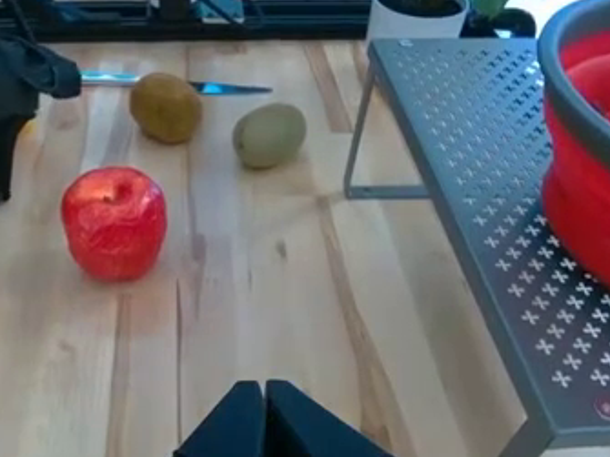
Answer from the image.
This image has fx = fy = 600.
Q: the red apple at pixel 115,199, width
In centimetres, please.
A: 7.0 centimetres
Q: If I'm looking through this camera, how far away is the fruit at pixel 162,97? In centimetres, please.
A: 53.7 centimetres
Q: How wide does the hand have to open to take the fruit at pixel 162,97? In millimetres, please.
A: 67 millimetres
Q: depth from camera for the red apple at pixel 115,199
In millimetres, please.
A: 408 millimetres
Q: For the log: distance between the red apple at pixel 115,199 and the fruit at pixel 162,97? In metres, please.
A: 0.176 metres
